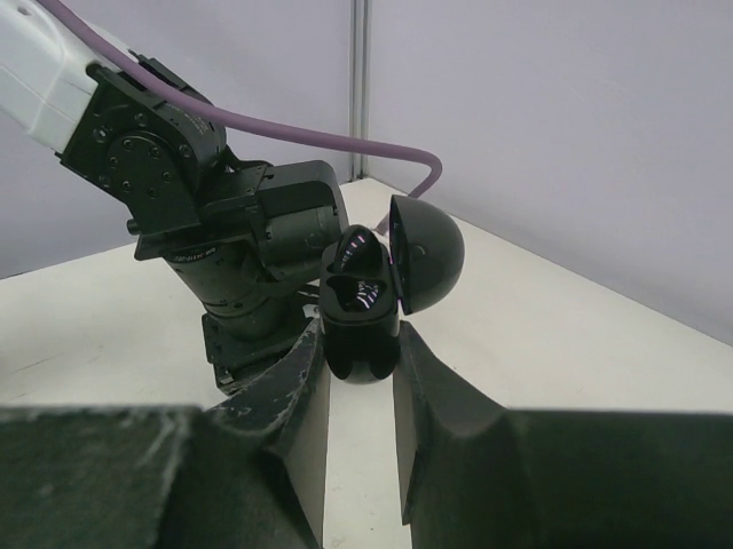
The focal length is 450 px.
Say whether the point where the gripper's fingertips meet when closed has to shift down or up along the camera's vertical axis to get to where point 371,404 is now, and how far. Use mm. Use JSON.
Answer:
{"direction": "down", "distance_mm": 106}

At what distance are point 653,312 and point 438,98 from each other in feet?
1.567

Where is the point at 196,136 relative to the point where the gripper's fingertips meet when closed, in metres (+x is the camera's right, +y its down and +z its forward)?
(-0.093, -0.095, 0.095)

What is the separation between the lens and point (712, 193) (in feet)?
1.673

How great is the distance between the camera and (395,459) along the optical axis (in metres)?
0.383

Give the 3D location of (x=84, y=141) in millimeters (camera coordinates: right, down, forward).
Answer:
(-148, -71, 230)

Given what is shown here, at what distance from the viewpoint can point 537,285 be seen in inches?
24.36

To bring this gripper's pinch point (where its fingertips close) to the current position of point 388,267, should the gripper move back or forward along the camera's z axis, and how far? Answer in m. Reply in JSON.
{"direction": "back", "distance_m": 0.028}

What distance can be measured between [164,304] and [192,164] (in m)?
0.362

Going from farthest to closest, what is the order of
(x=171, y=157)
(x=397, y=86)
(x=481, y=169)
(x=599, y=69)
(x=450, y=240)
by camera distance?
(x=397, y=86), (x=481, y=169), (x=599, y=69), (x=171, y=157), (x=450, y=240)

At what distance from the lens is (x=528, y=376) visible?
0.470 metres

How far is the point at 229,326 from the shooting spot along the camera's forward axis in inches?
13.20

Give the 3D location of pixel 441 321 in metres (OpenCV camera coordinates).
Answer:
(0.089, 0.054, 0.543)

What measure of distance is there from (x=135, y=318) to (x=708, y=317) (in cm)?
70.5

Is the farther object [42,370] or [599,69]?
[599,69]

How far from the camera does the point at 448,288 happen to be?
0.364 feet

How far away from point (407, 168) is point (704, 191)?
1.639ft

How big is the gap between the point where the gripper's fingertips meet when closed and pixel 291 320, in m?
0.213

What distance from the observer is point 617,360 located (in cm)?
49.5

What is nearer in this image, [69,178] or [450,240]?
[450,240]

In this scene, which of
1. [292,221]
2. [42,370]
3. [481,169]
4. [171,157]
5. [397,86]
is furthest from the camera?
[397,86]

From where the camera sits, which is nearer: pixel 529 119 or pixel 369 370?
pixel 369 370

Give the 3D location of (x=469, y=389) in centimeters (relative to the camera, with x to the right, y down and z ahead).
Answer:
(2.1, 2.3, 9.1)

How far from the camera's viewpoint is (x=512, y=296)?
1.944 ft

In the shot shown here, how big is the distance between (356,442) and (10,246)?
2.000 feet

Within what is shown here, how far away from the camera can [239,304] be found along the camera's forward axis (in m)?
0.315
